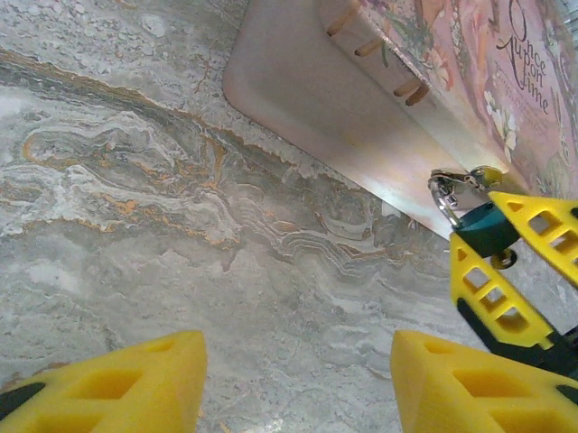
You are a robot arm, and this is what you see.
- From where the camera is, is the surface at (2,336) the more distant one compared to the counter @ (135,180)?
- No
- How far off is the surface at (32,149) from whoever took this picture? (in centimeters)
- Approximately 12.6 cm
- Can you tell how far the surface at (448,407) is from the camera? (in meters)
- Approximately 0.061 m
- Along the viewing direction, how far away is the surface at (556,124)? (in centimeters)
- Approximately 23.3 cm
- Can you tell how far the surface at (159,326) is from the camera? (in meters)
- Approximately 0.146 m
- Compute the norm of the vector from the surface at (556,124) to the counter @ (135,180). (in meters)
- Approximately 0.260 m
